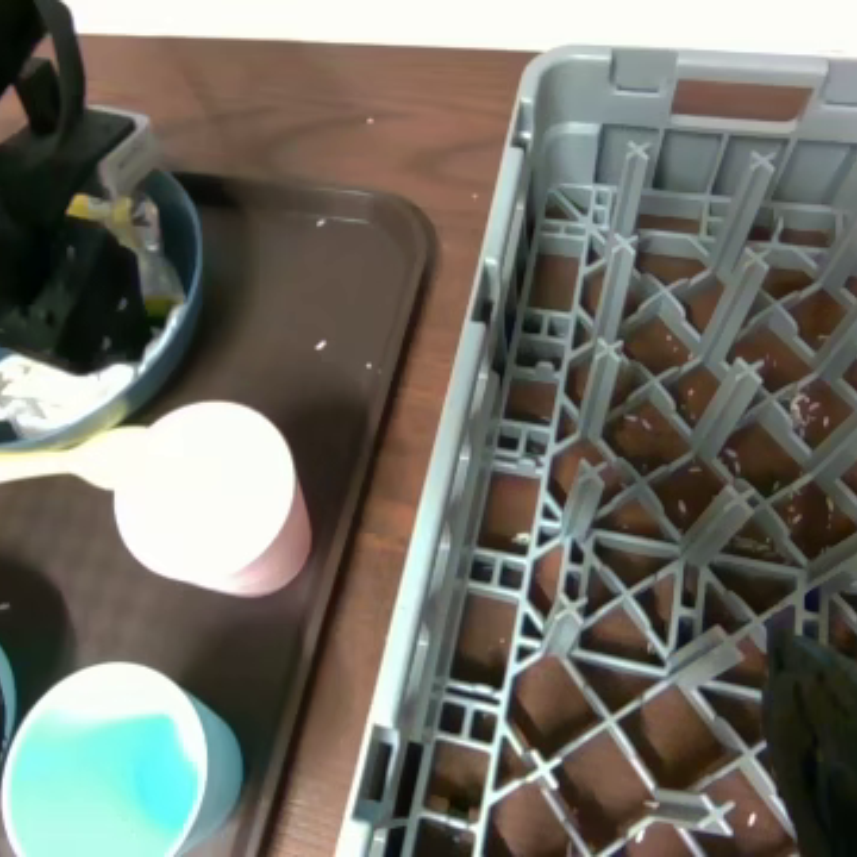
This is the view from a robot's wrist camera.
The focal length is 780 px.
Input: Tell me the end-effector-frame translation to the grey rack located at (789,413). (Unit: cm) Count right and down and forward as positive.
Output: [20.1, 7.7, 26.8]
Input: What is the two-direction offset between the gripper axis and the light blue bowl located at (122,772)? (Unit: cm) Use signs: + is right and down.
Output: [-11.0, 21.2]
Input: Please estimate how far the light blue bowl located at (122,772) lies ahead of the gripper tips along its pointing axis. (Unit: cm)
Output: 17.4
